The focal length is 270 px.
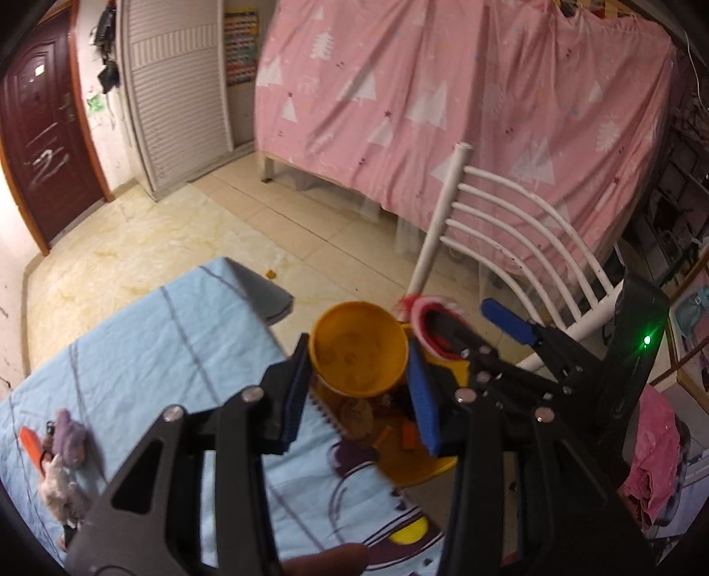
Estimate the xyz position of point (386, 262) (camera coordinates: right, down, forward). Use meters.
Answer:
(0.138, -0.088, 1.369)

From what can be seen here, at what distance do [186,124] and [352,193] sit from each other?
1342mm

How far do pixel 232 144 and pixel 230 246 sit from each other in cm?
115.1

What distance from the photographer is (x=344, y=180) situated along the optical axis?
1342 millimetres

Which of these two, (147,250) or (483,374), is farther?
(147,250)

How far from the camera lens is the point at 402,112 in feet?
3.37

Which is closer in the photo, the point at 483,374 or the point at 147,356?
the point at 483,374

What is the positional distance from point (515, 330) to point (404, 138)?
110.5 cm

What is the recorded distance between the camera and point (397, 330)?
4.49 inches

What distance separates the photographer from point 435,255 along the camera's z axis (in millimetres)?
522

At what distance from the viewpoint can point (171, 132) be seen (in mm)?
1369

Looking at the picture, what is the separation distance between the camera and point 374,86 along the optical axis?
1014 millimetres

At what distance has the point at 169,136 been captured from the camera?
1380mm

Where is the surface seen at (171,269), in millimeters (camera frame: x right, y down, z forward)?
(-990, -58, 1204)

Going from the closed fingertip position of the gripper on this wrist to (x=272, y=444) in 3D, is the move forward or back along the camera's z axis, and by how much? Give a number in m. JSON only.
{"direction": "back", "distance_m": 0.067}

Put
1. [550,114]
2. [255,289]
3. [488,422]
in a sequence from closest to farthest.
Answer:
[488,422] < [255,289] < [550,114]

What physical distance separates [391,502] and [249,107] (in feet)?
8.22

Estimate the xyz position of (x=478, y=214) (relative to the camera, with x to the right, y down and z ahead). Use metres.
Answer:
(0.200, -0.110, 0.417)

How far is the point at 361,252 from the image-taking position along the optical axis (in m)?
1.40

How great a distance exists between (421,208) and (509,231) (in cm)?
82.0

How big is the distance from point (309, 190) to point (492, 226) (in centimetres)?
116.5

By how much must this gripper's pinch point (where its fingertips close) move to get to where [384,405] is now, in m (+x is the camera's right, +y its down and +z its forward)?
(0.053, 0.216, 0.376)

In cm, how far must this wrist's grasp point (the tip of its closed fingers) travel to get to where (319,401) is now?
11.5

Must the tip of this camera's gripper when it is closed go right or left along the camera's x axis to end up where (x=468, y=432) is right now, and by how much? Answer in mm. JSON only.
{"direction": "right", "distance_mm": 30}

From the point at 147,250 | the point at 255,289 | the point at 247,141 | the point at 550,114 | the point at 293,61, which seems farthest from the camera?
the point at 247,141

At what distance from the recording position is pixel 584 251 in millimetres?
288

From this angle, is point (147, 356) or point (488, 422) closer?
point (488, 422)
